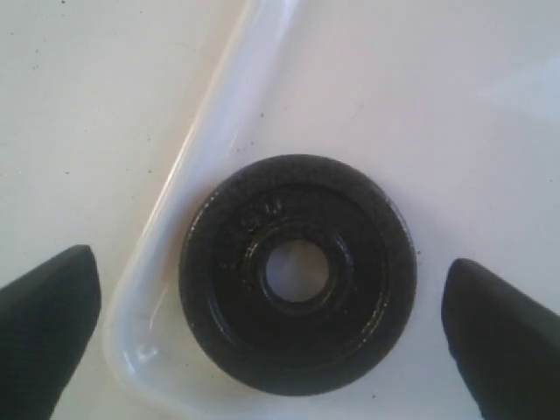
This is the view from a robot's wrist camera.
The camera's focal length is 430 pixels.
[request] How far off is the spot at column 37, row 18 from whoever took this picture?
[reply] 18.1 centimeters.
[request] Please tell me the depth of the spot at column 491, row 186 as seen from the camera.
[reply] 17.8 centimeters.
[request] The spot at column 274, row 370 and the spot at column 37, row 124: distance?
[reply] 13.5 centimeters.
[request] So how far away from us is the spot at column 268, row 169 in this picture?
[reply] 16.3 centimeters.
[request] What is the true 3D distance from the spot at column 268, row 169 to the spot at column 37, row 18?
[reply] 11.7 centimeters.
